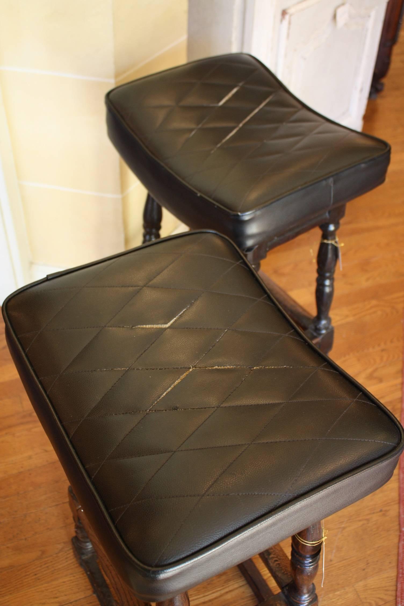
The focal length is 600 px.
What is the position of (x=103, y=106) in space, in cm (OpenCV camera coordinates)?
(-23, -45, 137)

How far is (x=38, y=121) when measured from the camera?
140cm

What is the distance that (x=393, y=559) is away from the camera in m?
1.13

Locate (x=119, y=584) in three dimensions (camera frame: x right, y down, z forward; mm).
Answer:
(-122, 418, 883)

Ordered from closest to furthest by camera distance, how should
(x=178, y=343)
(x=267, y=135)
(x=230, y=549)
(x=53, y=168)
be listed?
(x=230, y=549)
(x=178, y=343)
(x=267, y=135)
(x=53, y=168)

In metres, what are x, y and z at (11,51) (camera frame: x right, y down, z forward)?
(-0.41, -0.55, 1.30)

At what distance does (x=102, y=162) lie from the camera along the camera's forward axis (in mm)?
1439

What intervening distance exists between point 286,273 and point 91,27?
887 mm

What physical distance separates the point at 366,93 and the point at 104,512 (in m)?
2.05

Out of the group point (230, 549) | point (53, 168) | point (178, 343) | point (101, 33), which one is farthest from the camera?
point (53, 168)

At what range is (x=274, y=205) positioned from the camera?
3.00 feet

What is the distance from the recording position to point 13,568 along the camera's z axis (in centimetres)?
109

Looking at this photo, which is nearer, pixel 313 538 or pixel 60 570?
pixel 313 538

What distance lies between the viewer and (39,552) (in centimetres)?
112

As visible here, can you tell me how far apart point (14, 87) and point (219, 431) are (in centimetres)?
105

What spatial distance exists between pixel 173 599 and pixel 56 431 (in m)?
0.24

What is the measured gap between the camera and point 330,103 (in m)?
2.08

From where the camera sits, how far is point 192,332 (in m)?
0.73

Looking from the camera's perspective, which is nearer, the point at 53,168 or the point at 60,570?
the point at 60,570

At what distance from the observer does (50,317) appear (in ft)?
2.47

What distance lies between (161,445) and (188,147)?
0.58 metres

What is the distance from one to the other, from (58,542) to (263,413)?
68 centimetres

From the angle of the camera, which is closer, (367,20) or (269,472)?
(269,472)
